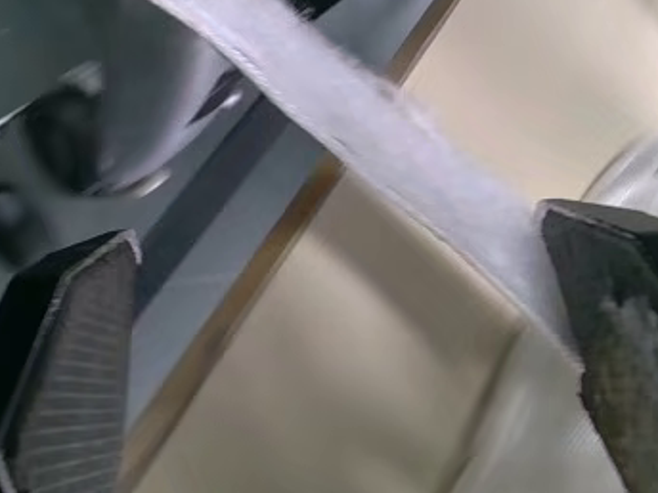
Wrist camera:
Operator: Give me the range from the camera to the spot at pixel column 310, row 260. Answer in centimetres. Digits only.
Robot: 16.3
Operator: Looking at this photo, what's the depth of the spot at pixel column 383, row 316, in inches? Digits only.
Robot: 6.7
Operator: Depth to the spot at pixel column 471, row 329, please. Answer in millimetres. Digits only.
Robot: 178
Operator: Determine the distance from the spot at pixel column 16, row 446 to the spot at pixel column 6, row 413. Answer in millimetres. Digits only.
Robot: 3
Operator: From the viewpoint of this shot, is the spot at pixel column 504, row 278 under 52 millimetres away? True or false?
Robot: False.
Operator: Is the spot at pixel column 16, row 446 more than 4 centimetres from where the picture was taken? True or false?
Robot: True.
